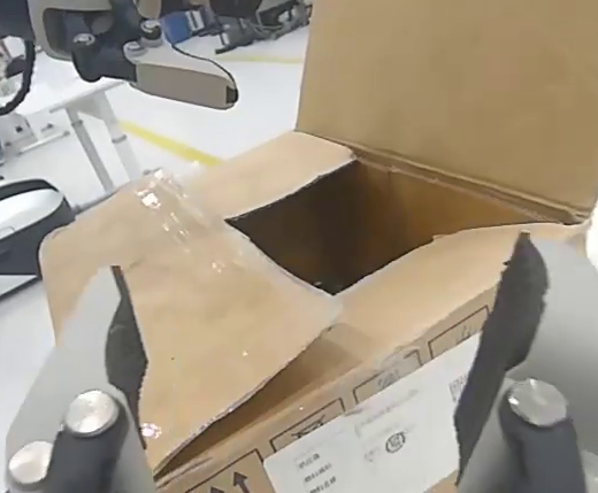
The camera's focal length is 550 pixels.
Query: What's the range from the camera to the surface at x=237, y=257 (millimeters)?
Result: It's about 297 millimeters away.
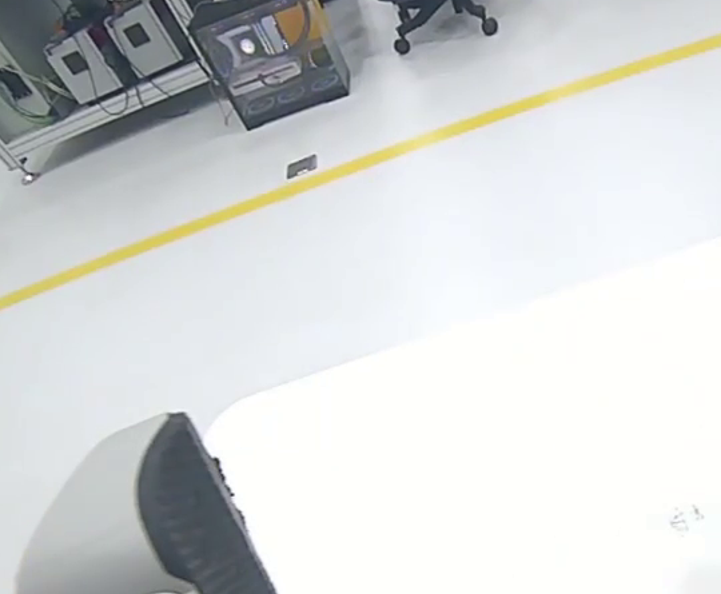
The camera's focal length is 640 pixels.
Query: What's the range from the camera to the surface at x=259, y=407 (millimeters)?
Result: It's about 679 millimeters away.
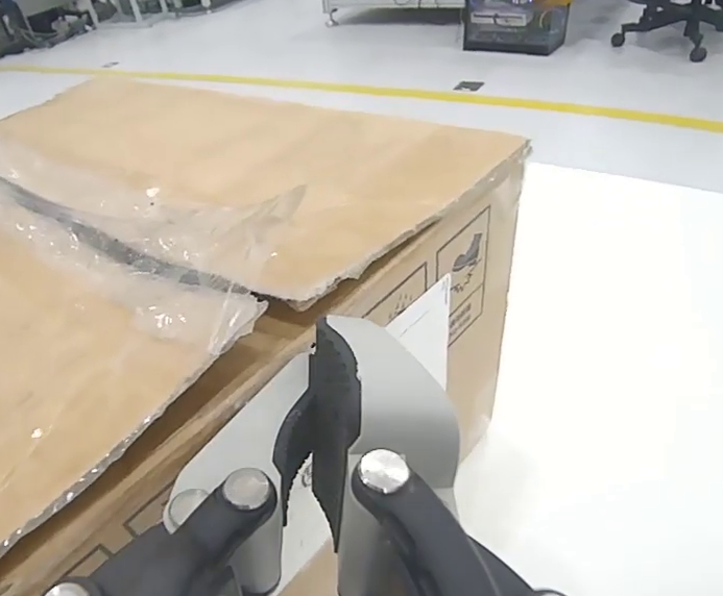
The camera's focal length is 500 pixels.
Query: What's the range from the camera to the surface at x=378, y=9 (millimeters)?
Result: It's about 3826 millimeters away.
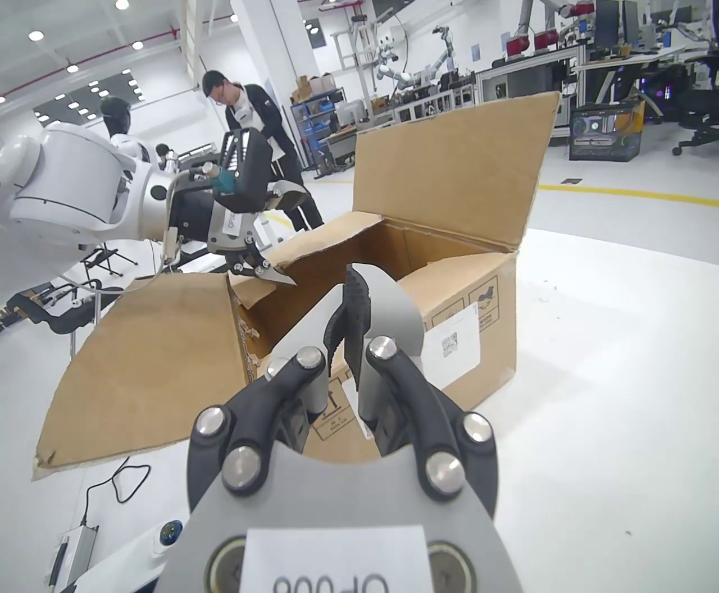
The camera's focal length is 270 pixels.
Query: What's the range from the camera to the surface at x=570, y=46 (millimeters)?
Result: It's about 2189 millimeters away.
